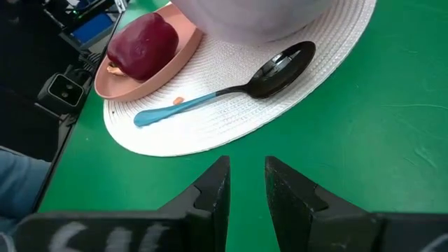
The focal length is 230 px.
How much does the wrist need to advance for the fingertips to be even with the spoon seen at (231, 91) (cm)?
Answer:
About 12.1 centimeters
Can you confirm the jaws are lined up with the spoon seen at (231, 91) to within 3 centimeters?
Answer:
Yep
